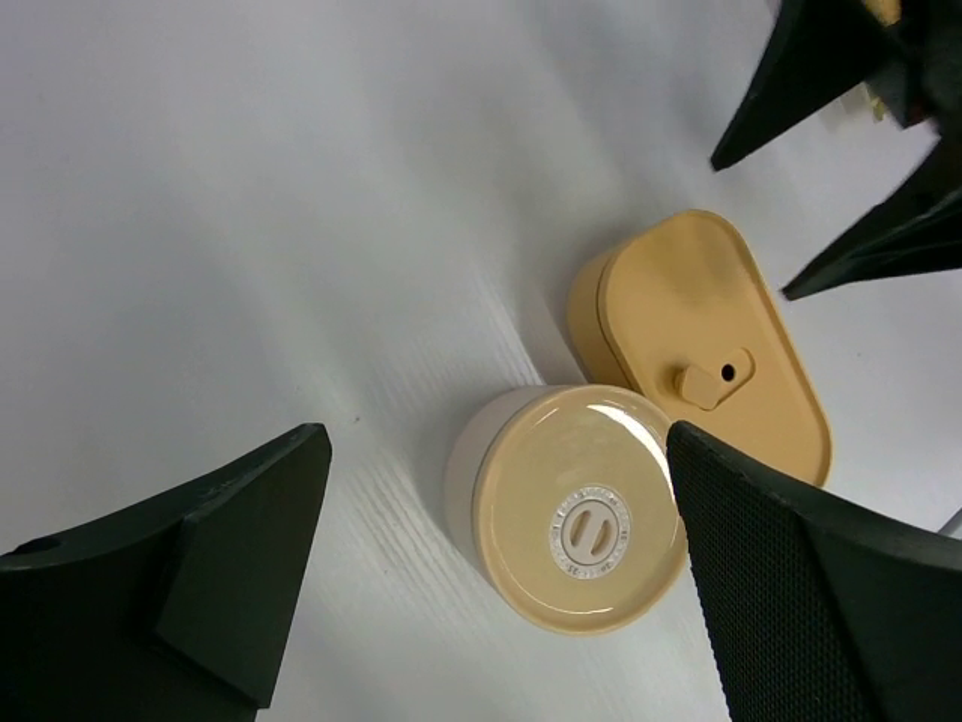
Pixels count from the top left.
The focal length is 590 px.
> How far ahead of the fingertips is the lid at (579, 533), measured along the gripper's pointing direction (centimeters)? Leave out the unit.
3.3
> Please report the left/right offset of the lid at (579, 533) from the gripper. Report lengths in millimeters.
41 to the right
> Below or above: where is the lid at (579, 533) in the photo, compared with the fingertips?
below
